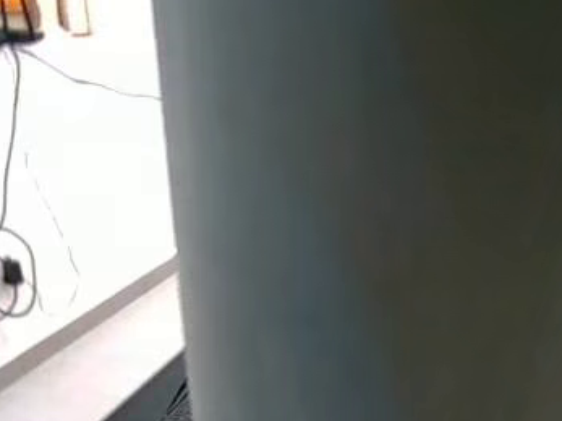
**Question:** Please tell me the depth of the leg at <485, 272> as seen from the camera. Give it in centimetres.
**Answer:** Its depth is about 4.5 cm.

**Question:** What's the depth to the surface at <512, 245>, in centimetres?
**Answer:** It's about 4.5 cm away.

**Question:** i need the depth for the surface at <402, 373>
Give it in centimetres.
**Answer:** The depth is 4.9 cm.

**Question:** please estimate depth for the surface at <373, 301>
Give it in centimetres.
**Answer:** About 4.8 cm.

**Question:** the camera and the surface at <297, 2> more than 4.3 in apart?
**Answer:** no

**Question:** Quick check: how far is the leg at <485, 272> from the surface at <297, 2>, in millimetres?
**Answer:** Approximately 23 mm.

